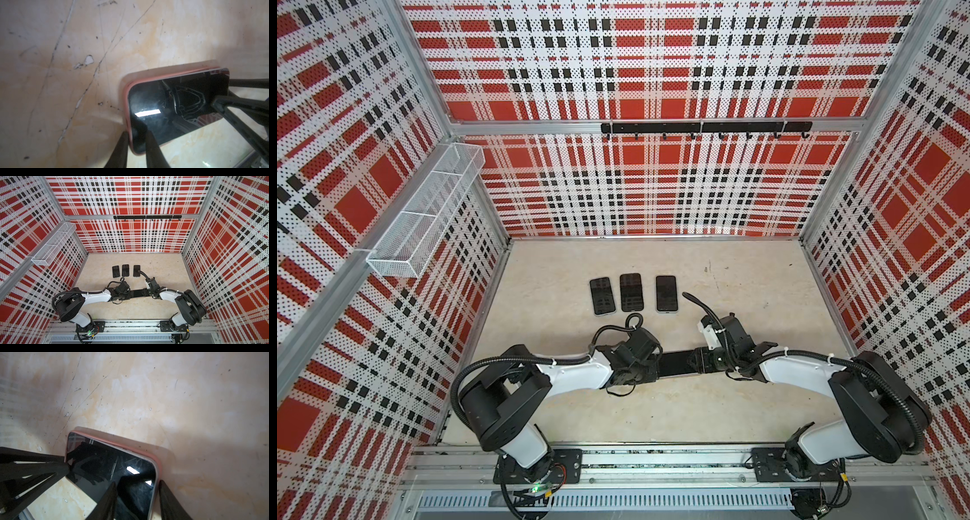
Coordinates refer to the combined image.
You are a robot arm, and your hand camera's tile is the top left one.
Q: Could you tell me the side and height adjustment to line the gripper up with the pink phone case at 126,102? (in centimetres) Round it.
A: 1 cm left; 3 cm up
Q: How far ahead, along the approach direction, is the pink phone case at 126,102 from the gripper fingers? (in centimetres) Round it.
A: 1 cm
